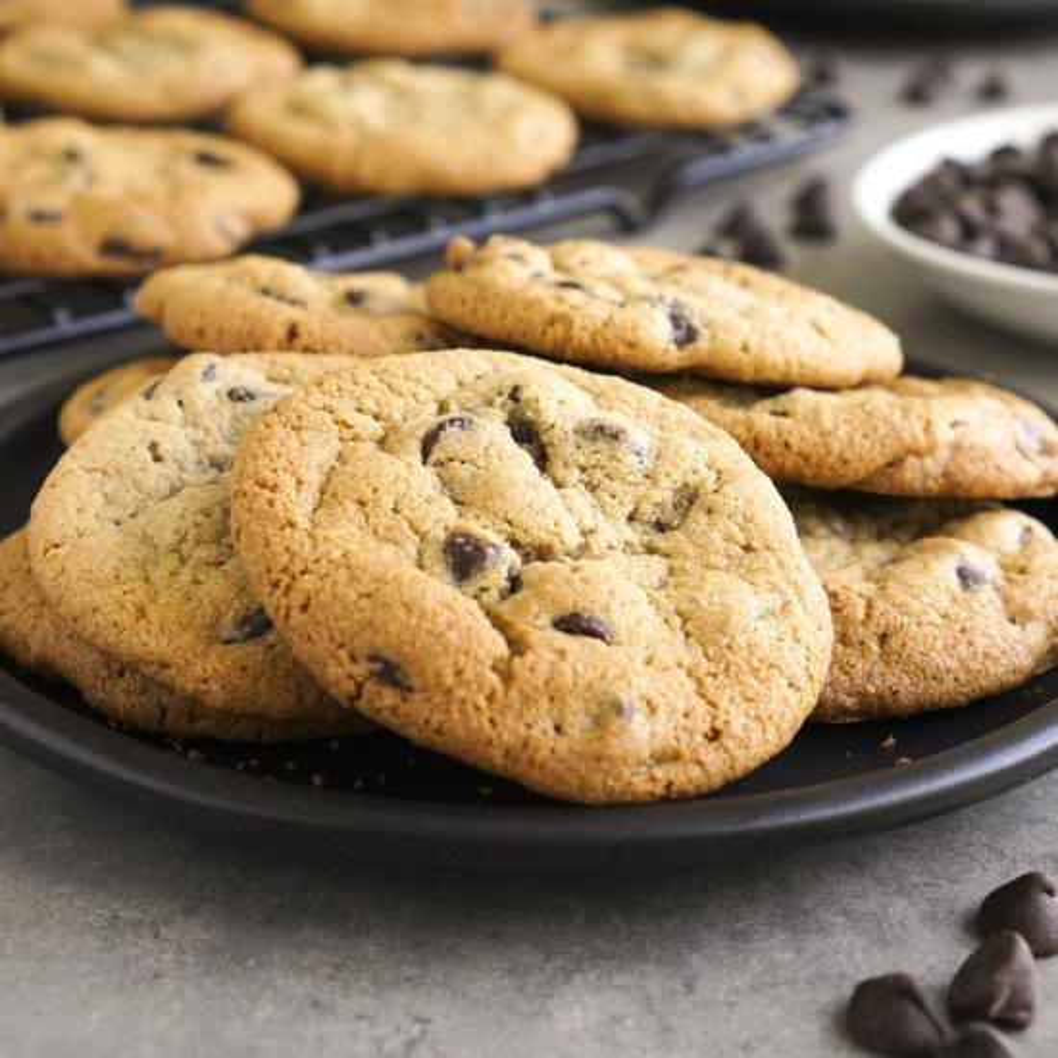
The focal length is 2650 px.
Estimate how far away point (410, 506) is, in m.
0.332
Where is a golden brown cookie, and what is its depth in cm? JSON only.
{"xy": [533, 570], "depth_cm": 32.6}
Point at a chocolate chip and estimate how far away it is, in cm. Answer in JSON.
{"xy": [997, 983], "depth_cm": 30.8}
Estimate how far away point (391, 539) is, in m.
0.326
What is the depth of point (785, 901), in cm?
33.1
